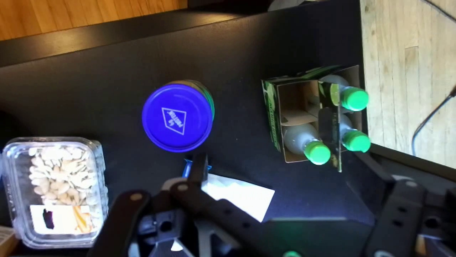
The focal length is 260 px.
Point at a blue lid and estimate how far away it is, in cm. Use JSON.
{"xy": [176, 109], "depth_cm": 33.0}
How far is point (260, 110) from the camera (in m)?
0.465
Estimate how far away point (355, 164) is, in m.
0.152
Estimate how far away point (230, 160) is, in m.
0.484
